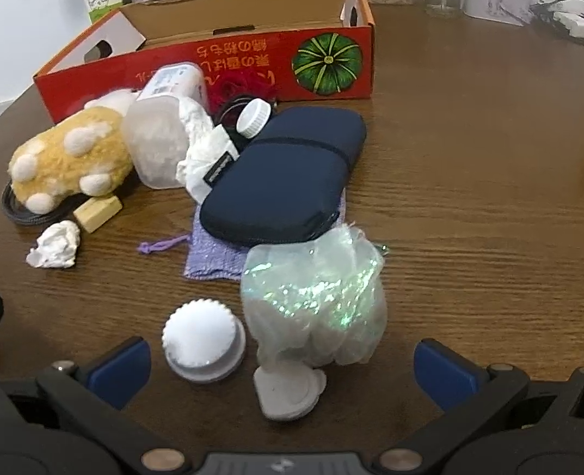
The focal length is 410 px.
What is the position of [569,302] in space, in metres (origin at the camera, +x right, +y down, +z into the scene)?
(0.159, 0.036, 0.191)

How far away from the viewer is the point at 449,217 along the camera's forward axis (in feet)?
0.796

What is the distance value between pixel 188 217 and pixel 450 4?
0.510 metres

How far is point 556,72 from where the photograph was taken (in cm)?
38.0

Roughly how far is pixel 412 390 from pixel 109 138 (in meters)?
0.238

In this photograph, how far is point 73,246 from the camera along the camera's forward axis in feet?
0.798

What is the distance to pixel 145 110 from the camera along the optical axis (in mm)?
248

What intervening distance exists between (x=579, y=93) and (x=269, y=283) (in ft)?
1.387

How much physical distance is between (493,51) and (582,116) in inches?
6.06

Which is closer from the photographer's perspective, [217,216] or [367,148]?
[217,216]

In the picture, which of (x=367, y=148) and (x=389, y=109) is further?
(x=389, y=109)

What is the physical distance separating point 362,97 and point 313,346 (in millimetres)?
261

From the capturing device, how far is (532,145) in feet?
0.940

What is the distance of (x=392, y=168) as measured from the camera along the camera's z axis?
278 millimetres

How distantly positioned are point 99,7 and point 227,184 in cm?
65.3

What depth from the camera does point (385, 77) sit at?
374mm

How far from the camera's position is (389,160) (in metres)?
0.284

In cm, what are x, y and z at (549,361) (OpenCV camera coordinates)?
(13.2, 6.3, 17.1)

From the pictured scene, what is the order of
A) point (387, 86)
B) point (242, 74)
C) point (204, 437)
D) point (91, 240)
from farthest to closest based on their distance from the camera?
point (387, 86), point (242, 74), point (91, 240), point (204, 437)

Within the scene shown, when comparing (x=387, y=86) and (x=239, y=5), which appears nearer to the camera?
(x=387, y=86)

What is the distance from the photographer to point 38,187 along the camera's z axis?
9.79 inches

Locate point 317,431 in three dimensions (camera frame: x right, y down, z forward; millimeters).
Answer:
(12, 86, 166)

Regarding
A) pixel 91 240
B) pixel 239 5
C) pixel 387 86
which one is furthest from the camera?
pixel 239 5
